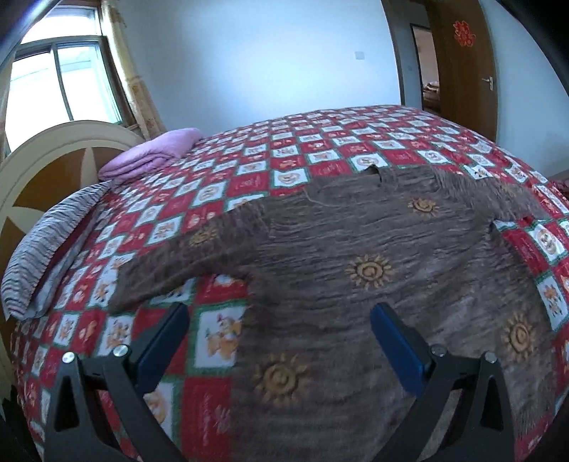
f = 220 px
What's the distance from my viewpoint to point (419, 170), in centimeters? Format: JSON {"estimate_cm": 34.3}
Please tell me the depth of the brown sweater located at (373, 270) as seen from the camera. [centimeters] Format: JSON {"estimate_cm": 23.4}
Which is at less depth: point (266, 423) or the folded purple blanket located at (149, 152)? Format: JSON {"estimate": "point (266, 423)"}
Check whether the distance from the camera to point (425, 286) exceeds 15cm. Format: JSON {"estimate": true}
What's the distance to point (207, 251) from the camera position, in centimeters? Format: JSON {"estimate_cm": 32.4}
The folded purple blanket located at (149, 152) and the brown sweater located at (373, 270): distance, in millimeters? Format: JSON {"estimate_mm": 1036}
